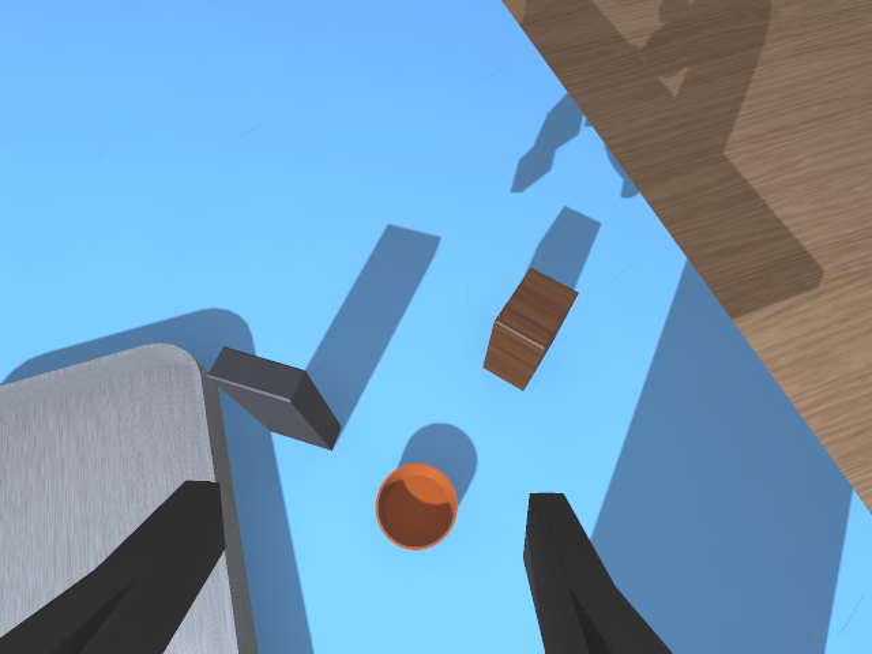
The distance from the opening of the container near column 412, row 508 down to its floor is 1.5 centimeters.
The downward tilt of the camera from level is 63 degrees.
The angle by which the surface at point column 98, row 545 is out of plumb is 90 degrees.
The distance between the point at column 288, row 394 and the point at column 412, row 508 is 9.7 centimeters.
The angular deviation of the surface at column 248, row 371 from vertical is 90 degrees.
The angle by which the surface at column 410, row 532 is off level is 0 degrees.
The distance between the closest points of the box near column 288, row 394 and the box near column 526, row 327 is 8.4 centimeters.
